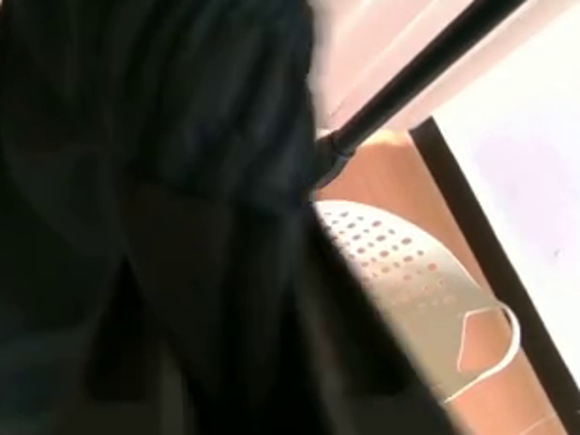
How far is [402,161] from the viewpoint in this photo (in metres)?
1.599

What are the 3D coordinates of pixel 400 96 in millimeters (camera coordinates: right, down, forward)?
(68, -77, 416)

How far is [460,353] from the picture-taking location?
1.168 metres

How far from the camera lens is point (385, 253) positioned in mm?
1255

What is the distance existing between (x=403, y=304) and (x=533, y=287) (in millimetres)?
449

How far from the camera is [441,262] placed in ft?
3.989

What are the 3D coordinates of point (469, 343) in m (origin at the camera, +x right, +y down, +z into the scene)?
(0.316, 0.228, 1.170)

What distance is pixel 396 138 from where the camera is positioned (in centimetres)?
162.7

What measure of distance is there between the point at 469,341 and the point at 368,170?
1.719ft

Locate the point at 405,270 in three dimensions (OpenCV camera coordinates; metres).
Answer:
(0.218, 0.103, 1.248)

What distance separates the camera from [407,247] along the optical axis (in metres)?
1.230

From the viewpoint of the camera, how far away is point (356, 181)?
151.6cm

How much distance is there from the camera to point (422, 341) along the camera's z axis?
4.066 feet

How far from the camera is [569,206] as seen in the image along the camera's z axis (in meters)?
1.431

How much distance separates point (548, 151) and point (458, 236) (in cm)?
27.7
